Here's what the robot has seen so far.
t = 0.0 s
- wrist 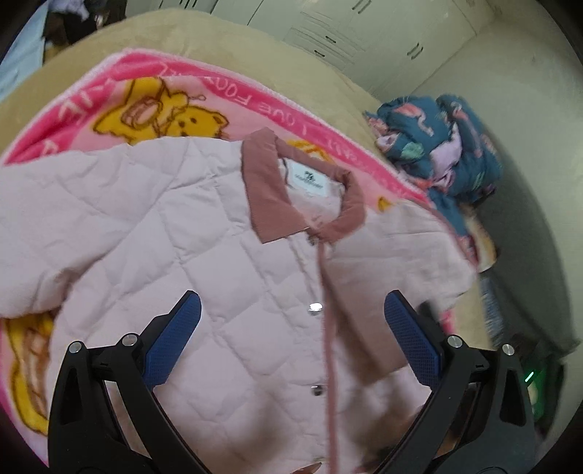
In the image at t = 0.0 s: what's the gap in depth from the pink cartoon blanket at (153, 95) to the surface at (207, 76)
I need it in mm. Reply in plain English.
Estimated 80 millimeters.
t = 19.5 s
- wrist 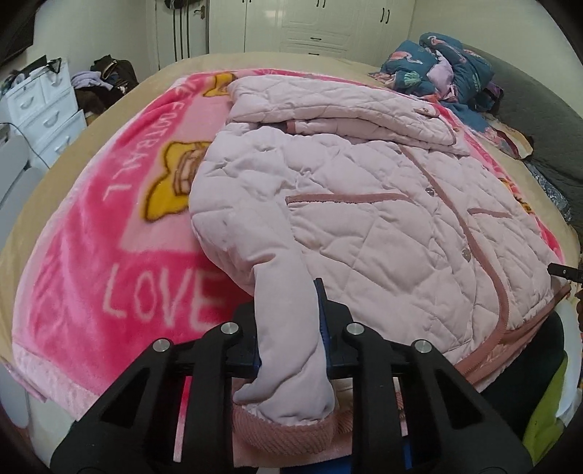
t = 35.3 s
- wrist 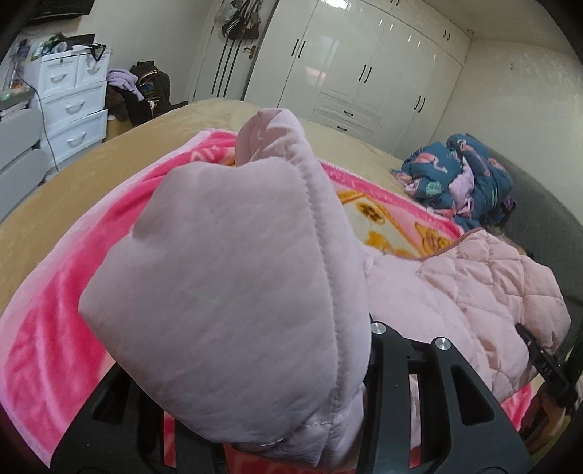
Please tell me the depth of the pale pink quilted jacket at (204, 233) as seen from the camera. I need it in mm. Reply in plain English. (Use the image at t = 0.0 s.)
Depth: 225 millimeters.
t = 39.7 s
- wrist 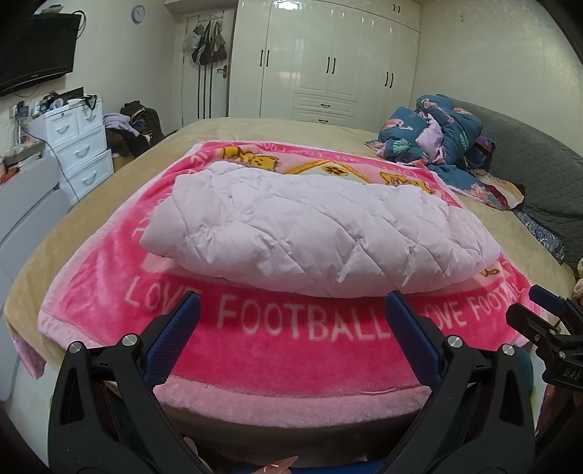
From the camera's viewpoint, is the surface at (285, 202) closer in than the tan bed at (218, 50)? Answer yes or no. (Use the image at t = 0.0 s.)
yes
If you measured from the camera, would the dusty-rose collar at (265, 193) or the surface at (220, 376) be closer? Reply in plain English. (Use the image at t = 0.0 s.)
Looks like the surface at (220, 376).
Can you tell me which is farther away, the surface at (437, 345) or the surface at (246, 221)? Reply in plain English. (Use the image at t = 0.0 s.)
The surface at (246, 221).
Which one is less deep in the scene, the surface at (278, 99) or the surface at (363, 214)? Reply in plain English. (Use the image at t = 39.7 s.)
Should be the surface at (363, 214).
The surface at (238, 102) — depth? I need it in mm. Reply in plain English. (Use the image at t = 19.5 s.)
Approximately 312 millimeters.
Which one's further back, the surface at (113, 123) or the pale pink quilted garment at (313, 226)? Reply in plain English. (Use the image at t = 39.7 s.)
The surface at (113, 123), it's more distant.
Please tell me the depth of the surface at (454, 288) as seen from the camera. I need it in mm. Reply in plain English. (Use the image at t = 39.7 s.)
328 millimeters, roughly.
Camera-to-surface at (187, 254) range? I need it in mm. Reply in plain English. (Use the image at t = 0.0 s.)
Estimated at 205 millimeters.
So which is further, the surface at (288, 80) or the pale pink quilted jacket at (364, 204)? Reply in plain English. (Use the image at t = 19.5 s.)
I'd go with the surface at (288, 80).
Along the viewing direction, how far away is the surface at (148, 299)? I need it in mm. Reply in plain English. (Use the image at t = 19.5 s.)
Its depth is about 152 millimeters.
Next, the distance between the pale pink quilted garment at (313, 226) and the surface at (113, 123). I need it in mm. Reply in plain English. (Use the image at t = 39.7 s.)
About 1829 millimeters.
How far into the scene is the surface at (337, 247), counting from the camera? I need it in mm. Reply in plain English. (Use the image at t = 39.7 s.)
That's 262 millimeters.
